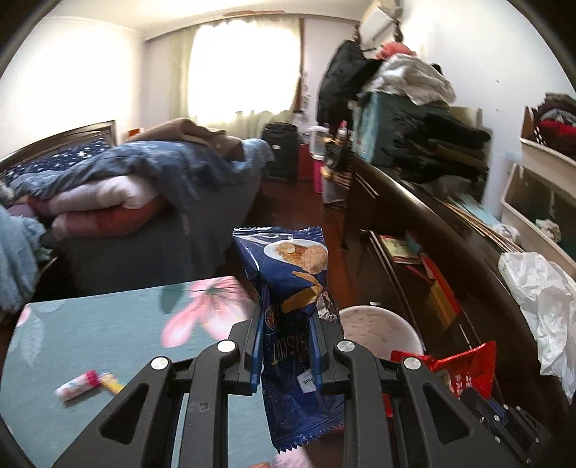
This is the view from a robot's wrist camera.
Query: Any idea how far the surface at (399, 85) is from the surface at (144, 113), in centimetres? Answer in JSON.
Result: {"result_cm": 343.7}
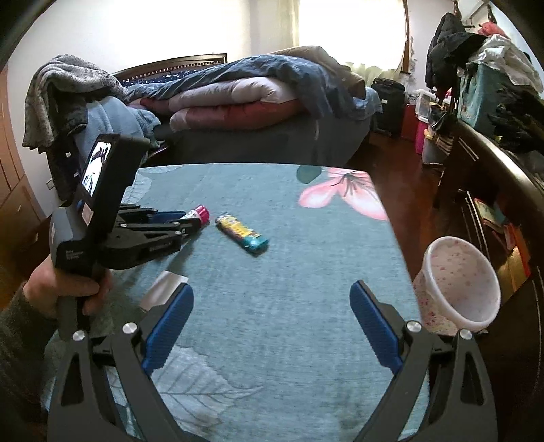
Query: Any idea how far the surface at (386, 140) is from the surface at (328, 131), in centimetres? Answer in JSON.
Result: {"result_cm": 182.8}
